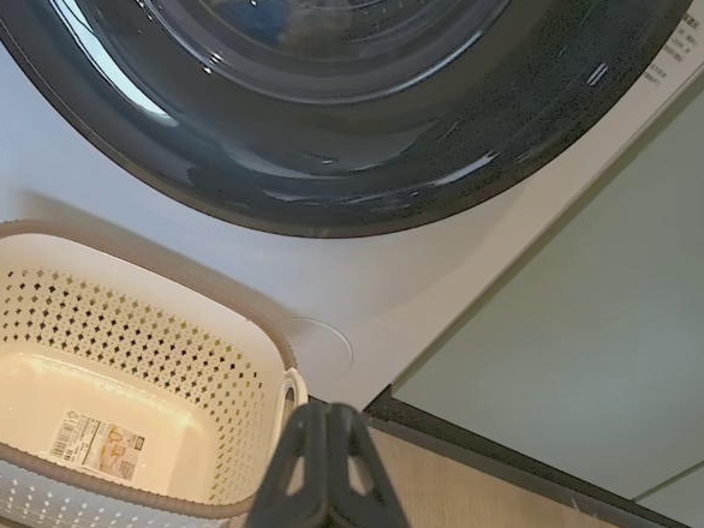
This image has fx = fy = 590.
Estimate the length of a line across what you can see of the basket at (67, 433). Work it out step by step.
Real size ≈ 23.7 cm
Opposite edges: (27, 524), (142, 266)
Size in the image = sqrt((142 - 27)^2 + (524 - 266)^2) = 282 px
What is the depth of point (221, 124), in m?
0.45
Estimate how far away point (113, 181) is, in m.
0.52
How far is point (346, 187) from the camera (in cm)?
46.0
